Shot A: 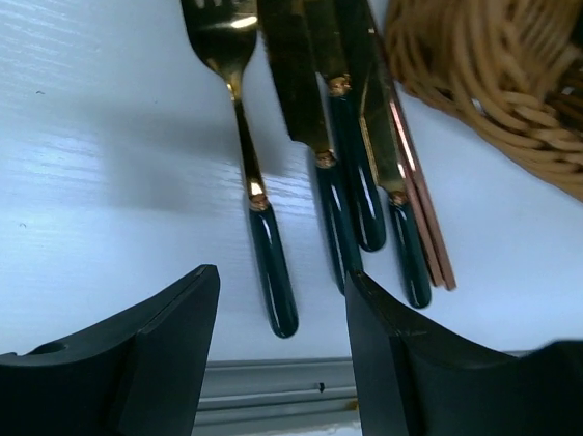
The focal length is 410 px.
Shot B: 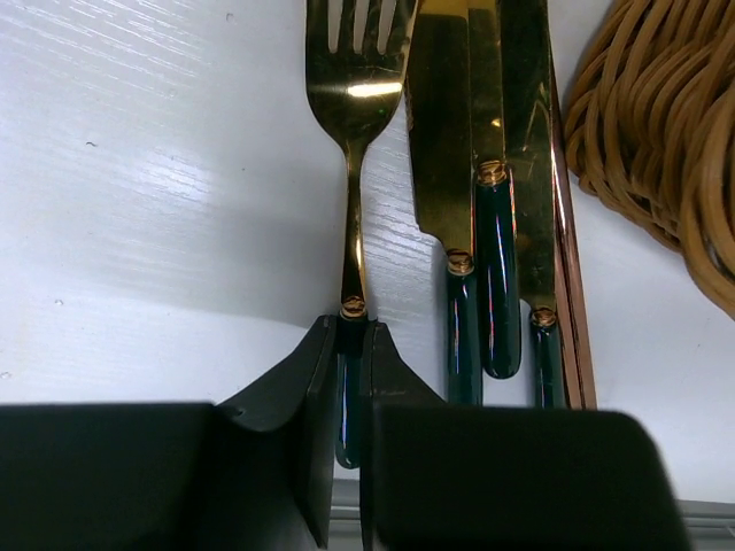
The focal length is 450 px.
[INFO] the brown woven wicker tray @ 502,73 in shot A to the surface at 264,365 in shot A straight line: 191 millimeters
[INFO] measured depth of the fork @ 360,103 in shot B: 107 millimeters
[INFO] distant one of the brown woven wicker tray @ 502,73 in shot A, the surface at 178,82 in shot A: The surface at 178,82 in shot A
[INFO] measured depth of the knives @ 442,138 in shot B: 116 millimeters
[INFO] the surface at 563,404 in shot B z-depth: 188 millimeters
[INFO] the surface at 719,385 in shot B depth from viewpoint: 217 millimeters
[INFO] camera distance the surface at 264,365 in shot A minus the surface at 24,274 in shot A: 73 millimeters
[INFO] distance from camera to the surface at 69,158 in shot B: 106 millimeters
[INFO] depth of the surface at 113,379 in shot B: 148 millimeters
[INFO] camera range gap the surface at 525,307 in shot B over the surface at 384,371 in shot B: 64 millimeters
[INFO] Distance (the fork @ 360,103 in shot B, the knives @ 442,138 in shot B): 24 millimeters
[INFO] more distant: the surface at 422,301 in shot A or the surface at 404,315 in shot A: The surface at 422,301 in shot A
